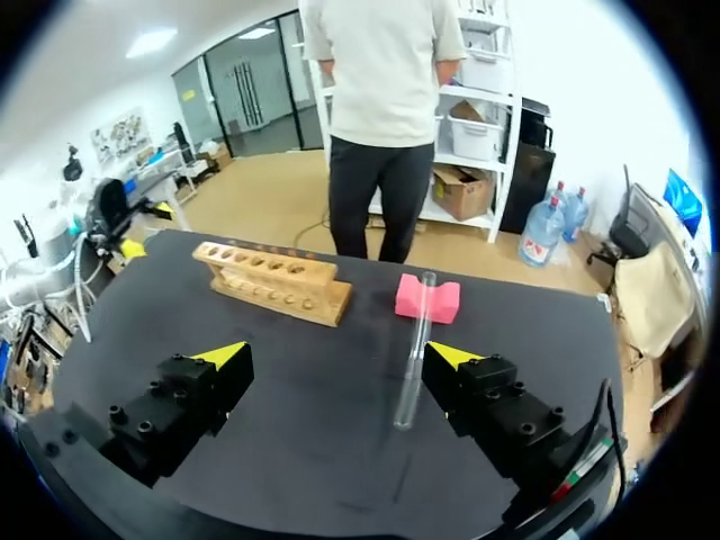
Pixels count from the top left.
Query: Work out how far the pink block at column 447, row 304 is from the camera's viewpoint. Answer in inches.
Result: Somewhere near 10.7 inches.
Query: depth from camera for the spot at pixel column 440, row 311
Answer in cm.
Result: 27.8 centimeters or so.
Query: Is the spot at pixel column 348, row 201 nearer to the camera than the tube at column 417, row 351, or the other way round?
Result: That's the tube at column 417, row 351.
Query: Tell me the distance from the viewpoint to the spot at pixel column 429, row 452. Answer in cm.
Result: 17.6 centimeters.
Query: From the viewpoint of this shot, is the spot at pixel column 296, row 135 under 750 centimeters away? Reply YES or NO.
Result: YES
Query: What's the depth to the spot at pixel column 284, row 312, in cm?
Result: Maybe 32.7 centimeters.
